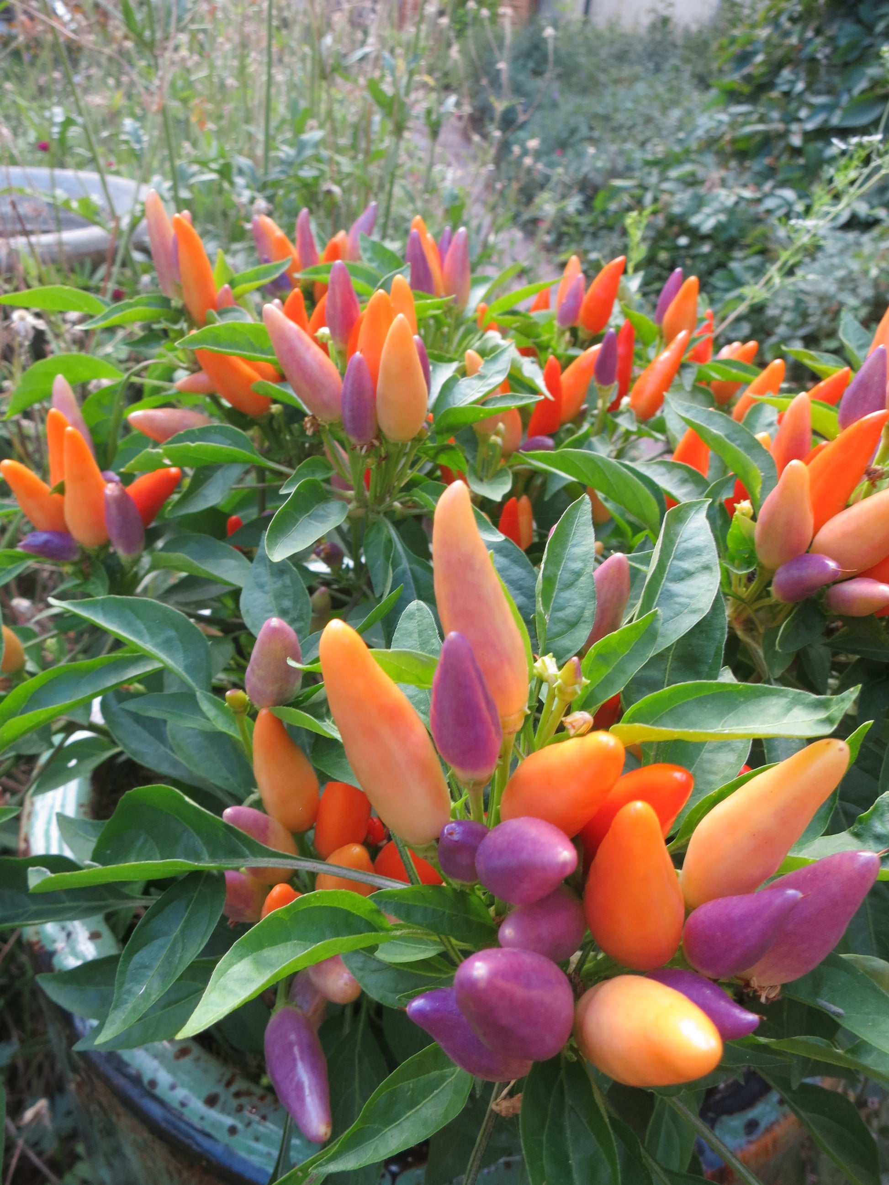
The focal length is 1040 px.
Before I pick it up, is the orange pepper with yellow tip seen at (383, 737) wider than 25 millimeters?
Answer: no
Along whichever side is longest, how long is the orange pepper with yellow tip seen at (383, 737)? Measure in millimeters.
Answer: 38 millimeters
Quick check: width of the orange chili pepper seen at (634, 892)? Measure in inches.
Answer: 0.6 inches
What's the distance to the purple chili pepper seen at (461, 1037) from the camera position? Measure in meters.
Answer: 0.167 meters
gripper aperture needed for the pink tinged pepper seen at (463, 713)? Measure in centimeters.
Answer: 1.1 centimeters
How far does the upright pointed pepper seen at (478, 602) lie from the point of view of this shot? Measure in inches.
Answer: 6.6 inches
